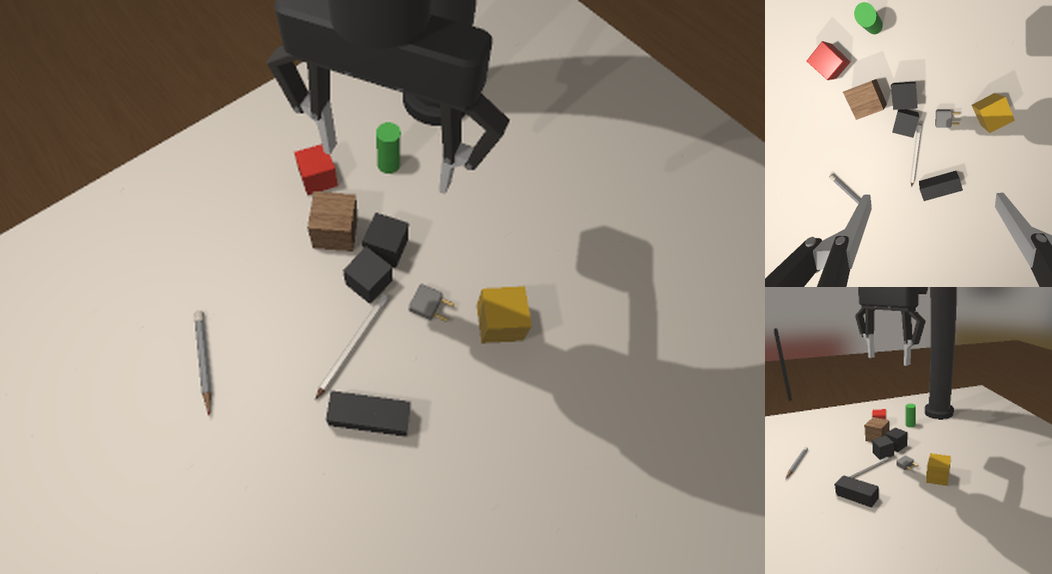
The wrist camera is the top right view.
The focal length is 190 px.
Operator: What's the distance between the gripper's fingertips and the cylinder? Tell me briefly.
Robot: Estimated at 23.6 cm.
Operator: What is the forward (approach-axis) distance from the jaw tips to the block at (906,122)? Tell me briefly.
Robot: Looks like 19.1 cm.
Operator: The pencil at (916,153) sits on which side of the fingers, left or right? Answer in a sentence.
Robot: I'd say left.
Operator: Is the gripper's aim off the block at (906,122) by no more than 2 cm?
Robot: no
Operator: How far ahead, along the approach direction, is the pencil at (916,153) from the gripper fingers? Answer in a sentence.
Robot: That'd be 22.2 cm.
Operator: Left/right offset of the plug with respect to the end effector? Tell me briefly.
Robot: Estimate: 3.9 cm to the right.
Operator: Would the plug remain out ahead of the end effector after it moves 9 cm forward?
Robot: yes
